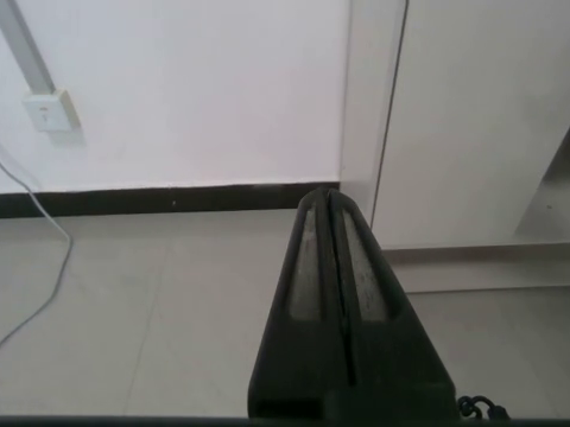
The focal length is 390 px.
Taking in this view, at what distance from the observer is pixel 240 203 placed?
0.692 meters

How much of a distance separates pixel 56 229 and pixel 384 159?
578 millimetres

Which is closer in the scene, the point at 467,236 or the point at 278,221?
the point at 467,236

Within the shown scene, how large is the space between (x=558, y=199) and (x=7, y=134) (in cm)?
82.7

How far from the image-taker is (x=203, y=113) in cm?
58.6

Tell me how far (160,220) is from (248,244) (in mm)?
169

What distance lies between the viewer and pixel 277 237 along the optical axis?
65.9 cm

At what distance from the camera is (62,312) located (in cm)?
56.0

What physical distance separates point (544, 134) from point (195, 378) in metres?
0.492

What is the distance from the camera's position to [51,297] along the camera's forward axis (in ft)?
1.897

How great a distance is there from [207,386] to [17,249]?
415 millimetres

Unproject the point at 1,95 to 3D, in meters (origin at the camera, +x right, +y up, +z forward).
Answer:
(-0.406, 0.169, 0.558)

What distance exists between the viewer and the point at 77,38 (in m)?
0.513

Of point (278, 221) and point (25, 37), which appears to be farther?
point (278, 221)

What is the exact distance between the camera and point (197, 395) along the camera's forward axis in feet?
1.553

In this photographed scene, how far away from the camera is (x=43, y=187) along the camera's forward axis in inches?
25.81

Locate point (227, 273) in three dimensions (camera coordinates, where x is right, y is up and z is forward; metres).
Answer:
(-0.091, -0.094, 0.607)

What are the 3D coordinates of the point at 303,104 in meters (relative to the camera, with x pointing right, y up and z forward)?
(0.027, 0.163, 0.581)

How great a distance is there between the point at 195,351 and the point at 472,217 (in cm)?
39.7

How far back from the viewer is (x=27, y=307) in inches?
22.30

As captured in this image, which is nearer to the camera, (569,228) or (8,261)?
(569,228)
